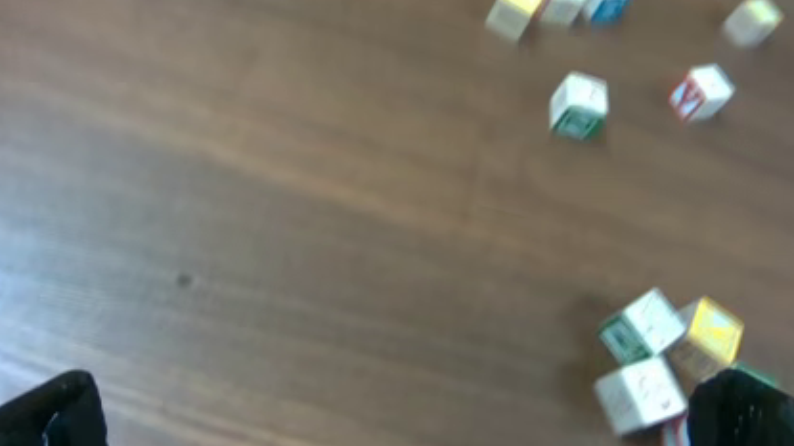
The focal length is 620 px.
[request] What's the minimum gripper opening that fits around the small white wooden letter cube at <703, 92>?
[reply] 4.7 cm
[request] Any idea how wide the pale cube at <639, 393> is?
[reply] 4.0 cm
[request] Which object has the greater depth, the pale cube at <639, 393> or the small white wooden letter cube at <703, 92>?
[reply] the small white wooden letter cube
